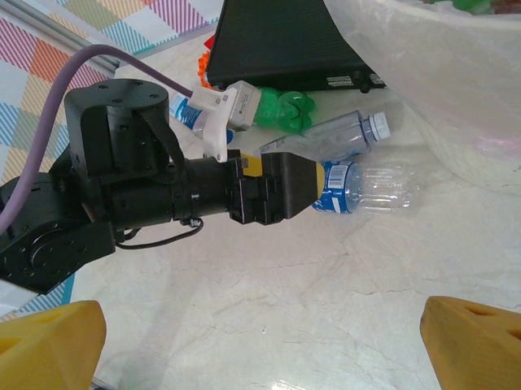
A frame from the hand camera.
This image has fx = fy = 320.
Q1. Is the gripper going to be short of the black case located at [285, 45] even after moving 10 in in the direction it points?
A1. Yes.

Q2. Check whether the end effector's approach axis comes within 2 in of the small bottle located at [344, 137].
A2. No.

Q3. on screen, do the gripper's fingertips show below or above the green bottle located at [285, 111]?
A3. Below.

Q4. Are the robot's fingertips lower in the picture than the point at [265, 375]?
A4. No.

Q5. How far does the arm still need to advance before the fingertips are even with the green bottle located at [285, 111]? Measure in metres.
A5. About 0.376 m.

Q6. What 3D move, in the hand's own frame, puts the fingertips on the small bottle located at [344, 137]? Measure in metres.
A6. 0.104 m to the right, then 0.035 m down, then 0.312 m forward.

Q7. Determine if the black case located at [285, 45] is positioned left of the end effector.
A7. No.

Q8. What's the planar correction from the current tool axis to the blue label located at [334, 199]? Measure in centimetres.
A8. 8.6 cm to the right, then 9.4 cm down.

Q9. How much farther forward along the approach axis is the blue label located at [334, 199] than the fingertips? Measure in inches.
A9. About 10.3 in.

